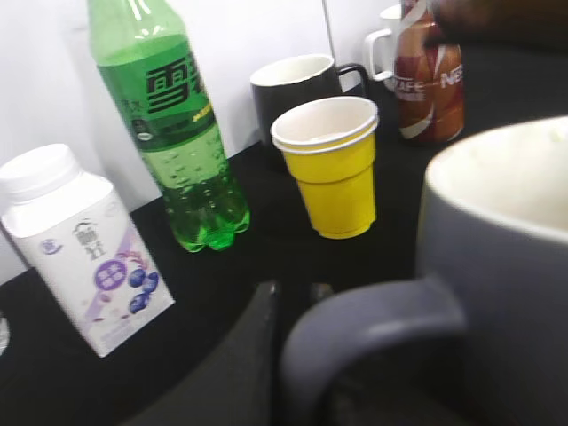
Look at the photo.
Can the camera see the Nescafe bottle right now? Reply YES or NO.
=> YES
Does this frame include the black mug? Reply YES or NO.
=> YES
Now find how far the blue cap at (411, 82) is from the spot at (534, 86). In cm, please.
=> no blue cap in this image
